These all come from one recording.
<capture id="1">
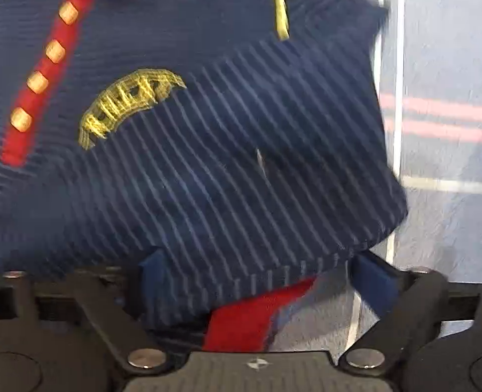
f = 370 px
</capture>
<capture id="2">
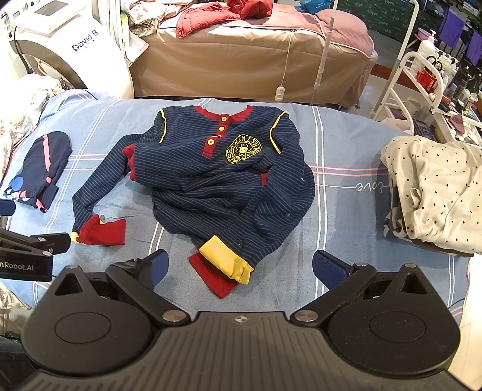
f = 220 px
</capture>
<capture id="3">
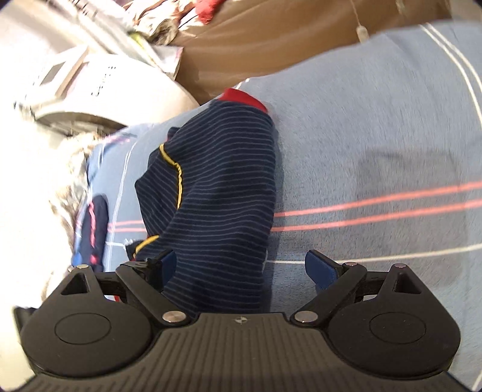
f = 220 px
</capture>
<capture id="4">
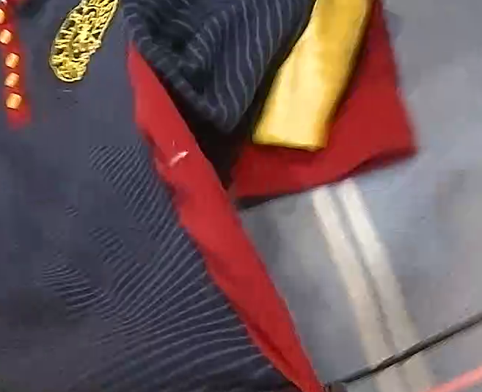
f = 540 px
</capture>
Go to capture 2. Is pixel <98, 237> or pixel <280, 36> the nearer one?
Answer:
In the comparison between pixel <98, 237> and pixel <280, 36>, the closer to the camera is pixel <98, 237>.
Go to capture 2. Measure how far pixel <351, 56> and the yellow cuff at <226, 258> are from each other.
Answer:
Pixel <351, 56> and the yellow cuff at <226, 258> sit about 114 centimeters from each other.
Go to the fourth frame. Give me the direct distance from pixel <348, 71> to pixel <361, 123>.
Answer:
Pixel <361, 123> lies at a distance from pixel <348, 71> of about 3 centimeters.
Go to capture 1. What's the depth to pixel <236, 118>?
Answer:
The estimated depth of pixel <236, 118> from the camera is 15 centimeters.
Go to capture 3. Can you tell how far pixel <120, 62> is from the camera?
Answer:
Pixel <120, 62> sits 73 centimeters from the camera.
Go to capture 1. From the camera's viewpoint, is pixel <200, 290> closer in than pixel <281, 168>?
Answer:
yes
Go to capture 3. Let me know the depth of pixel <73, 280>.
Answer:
Measured from the camera, pixel <73, 280> is 7 centimeters away.
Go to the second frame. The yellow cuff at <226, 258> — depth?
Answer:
The camera is separated from the yellow cuff at <226, 258> by 33 centimeters.
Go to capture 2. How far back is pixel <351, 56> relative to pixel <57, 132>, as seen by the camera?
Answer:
Along the depth axis, pixel <351, 56> lies beyond pixel <57, 132> by 41 centimeters.
